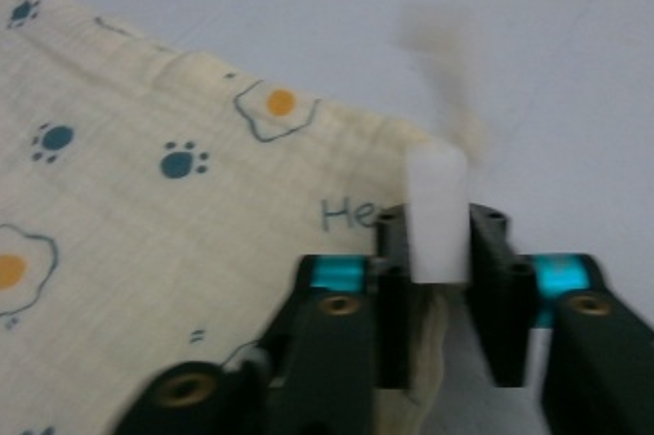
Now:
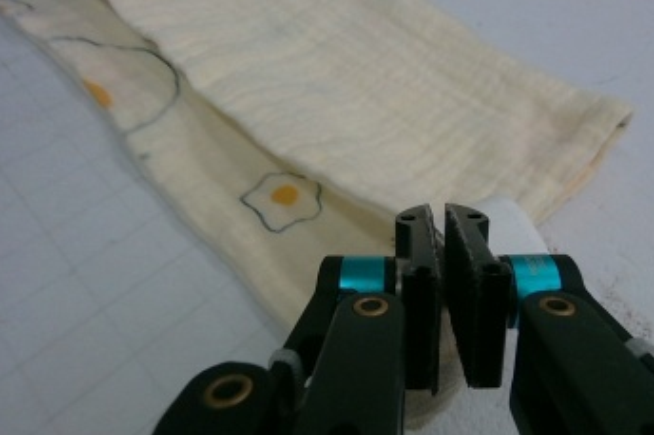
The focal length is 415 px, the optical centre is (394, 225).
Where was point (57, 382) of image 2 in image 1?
out of view
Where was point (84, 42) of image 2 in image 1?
out of view
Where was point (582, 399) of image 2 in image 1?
on the gripper
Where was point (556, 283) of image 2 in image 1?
on the gripper
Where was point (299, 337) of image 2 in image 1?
on the gripper
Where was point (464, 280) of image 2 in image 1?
on the gripper
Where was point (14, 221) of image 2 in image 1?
out of view
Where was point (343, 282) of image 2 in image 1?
on the gripper
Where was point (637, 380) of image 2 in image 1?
on the gripper
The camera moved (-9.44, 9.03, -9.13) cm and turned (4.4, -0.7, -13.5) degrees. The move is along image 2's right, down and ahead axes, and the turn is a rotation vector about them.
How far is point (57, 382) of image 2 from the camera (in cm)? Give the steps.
Match in image 1: out of view, so can't triangulate
Depth ≈ 11.5 cm
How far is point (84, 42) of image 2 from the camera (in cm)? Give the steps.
Match in image 1: out of view, so can't triangulate
Depth ≈ 19.4 cm
